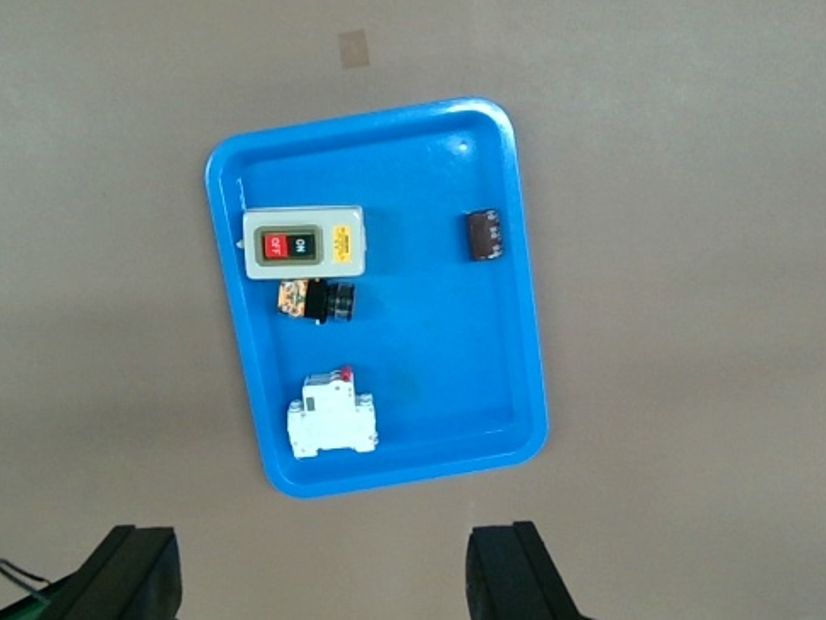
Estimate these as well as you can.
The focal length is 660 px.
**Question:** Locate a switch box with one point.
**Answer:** (306, 243)

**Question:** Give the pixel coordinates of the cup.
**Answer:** I can't find the cup in this picture.

